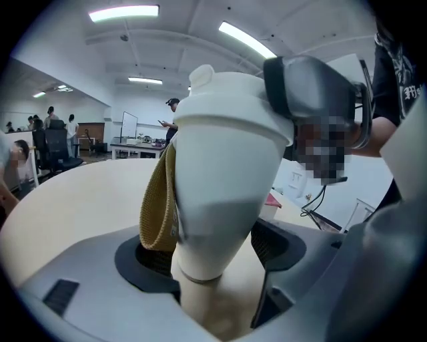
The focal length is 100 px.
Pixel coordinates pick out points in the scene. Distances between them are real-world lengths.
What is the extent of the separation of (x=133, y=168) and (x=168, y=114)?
496.6 centimetres

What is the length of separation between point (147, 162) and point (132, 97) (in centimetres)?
537.5

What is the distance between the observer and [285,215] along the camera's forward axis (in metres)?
0.267

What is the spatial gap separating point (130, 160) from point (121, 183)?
376mm

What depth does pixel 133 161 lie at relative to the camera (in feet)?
1.782

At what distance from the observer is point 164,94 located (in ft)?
12.630

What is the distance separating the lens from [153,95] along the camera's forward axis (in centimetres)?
366.2

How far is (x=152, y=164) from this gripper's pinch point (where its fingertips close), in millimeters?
581

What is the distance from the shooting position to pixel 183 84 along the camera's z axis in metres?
3.483

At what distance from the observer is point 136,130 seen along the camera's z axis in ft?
12.632

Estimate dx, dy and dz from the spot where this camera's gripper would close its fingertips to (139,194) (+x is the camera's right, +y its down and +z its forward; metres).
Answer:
(-0.225, 0.017, 0.143)

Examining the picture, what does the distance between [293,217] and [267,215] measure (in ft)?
0.409

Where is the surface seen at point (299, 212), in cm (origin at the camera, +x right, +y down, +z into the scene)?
(31.1, 15.6, 28.7)

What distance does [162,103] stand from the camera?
3.969 metres

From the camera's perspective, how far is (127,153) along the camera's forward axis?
3.728 metres

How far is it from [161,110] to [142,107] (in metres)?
0.902

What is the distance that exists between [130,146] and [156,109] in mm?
3940

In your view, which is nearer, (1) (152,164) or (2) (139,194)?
(2) (139,194)

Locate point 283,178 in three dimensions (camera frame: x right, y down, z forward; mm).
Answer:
(1832, 230, 2359)

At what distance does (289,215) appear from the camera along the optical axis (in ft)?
0.877

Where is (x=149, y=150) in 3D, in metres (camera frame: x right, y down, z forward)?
(-0.968, -0.293, 1.363)
